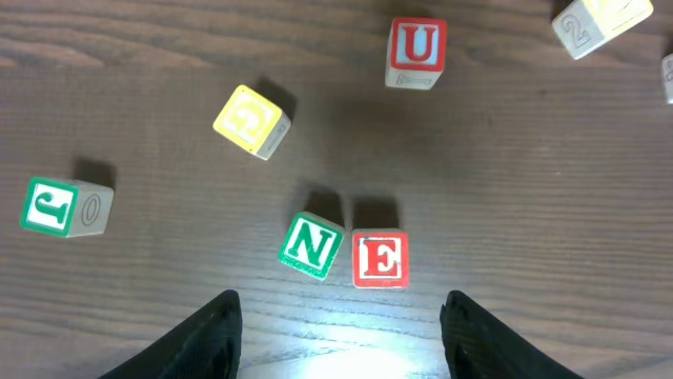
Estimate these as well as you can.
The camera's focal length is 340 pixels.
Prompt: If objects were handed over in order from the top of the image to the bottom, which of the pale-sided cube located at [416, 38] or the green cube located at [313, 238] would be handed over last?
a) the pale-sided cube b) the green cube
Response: b

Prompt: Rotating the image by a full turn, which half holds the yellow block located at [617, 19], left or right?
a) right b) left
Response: a

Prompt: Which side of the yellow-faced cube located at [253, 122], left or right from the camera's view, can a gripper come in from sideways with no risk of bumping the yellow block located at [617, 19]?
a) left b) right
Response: a

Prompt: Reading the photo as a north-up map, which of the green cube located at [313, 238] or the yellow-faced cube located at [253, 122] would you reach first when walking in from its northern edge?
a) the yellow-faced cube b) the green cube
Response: a

